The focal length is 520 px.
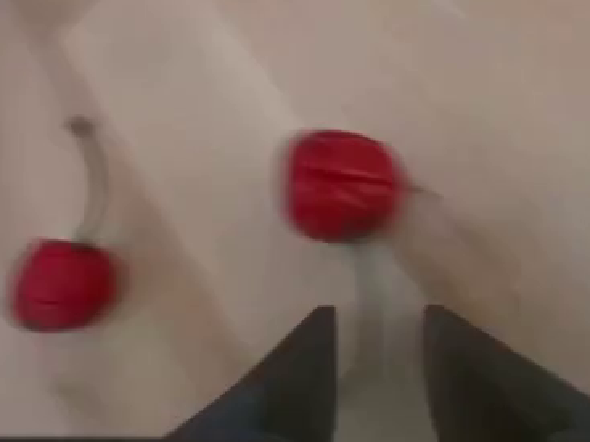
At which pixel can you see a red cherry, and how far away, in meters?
[341, 185], 0.100 meters

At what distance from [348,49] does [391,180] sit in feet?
0.126

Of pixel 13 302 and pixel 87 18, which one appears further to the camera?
pixel 87 18

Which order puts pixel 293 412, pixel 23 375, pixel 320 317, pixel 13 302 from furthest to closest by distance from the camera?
pixel 23 375
pixel 13 302
pixel 320 317
pixel 293 412

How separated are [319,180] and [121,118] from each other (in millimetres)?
68

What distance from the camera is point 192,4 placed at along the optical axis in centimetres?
13.9

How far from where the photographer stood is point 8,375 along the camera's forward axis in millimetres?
148

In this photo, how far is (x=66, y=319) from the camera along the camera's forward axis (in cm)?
12.4

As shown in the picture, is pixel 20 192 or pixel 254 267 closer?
pixel 254 267

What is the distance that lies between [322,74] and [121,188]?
0.060 m

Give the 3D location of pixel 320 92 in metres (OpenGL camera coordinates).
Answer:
(0.006, 0.030, -0.124)

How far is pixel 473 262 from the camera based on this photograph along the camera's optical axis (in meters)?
0.108

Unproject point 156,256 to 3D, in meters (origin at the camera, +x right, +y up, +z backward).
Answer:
(-0.035, -0.009, -0.135)

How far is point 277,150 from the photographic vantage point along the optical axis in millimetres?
126

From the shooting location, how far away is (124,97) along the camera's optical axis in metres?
0.143

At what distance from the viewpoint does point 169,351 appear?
0.432 feet

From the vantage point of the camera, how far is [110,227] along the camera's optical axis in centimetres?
14.1

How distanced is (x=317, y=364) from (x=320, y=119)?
0.065m
